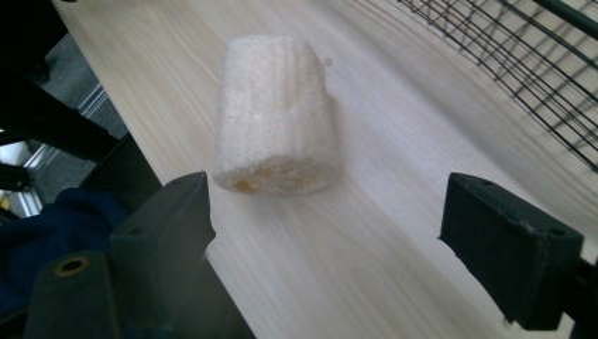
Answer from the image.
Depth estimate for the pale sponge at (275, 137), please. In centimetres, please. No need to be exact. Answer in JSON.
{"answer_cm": 14}

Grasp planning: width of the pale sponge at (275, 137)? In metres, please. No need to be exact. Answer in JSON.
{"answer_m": 0.06}

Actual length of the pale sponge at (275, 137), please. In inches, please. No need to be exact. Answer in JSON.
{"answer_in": 3}

